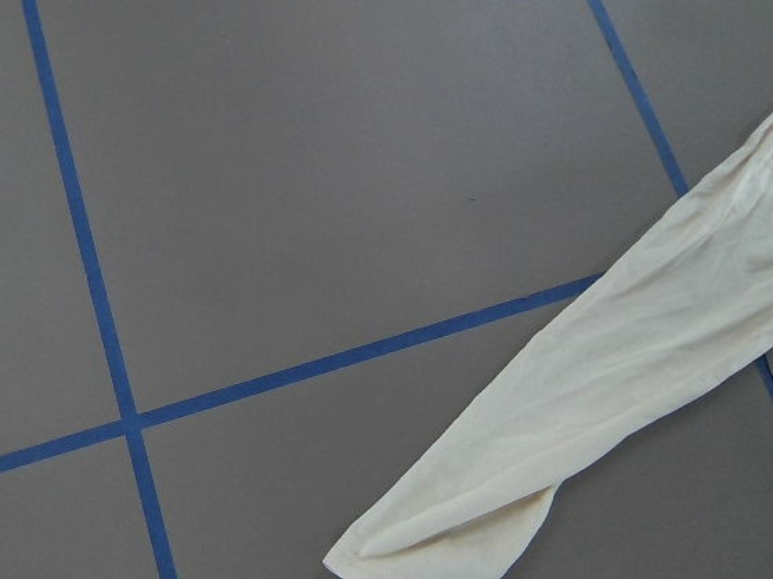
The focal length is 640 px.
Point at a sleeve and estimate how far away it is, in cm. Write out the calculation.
Location: (676, 318)
Edges: (540, 332), (633, 430)
Span in the image = sqrt((633 - 540)^2 + (430 - 332)^2) = 135 px
Physical span ≈ 8.1 cm
Distance from the camera = focal length * physical span / span in the image = 640 * 8.1 / 135 = 38.4 cm
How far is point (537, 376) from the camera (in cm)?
40.9
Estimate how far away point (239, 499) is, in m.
0.391
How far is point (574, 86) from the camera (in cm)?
46.1
